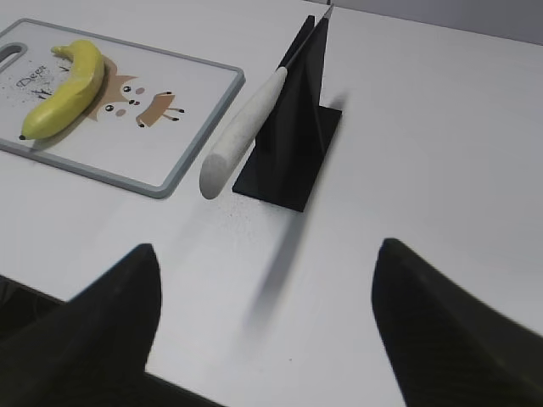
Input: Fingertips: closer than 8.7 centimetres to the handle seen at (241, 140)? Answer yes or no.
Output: no
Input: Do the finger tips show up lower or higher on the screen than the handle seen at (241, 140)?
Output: lower
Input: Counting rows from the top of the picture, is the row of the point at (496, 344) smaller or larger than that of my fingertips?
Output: larger
